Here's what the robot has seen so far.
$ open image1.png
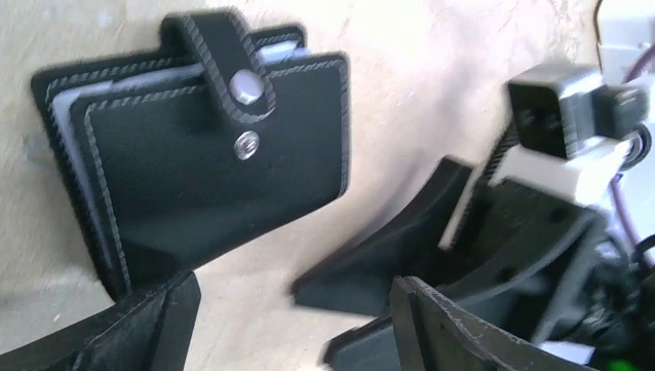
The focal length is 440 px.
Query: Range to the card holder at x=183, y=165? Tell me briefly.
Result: 0.140 metres.
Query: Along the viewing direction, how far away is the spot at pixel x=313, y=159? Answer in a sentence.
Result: It's 0.183 metres away.
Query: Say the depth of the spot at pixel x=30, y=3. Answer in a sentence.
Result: Its depth is about 0.117 metres.
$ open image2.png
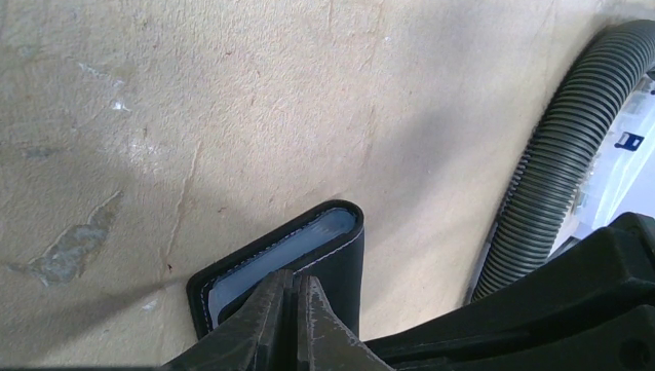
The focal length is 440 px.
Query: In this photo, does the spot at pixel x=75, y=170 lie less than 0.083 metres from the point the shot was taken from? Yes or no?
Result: No.
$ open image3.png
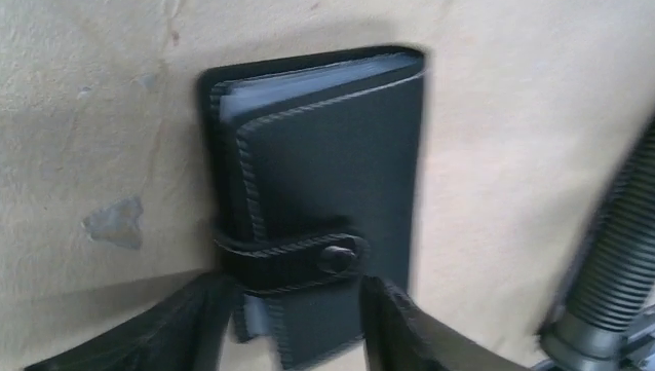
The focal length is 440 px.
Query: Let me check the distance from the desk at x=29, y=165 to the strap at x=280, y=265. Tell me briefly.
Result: ~0.071 metres
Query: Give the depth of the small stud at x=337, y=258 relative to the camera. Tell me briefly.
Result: Roughly 0.143 metres from the viewpoint.
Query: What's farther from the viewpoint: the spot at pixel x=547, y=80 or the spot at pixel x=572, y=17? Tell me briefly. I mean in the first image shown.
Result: Probably the spot at pixel x=572, y=17.
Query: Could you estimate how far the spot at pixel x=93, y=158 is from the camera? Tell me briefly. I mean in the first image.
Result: Roughly 0.121 metres.
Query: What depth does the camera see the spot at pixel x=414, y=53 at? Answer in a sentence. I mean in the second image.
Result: I'd estimate 0.195 metres.
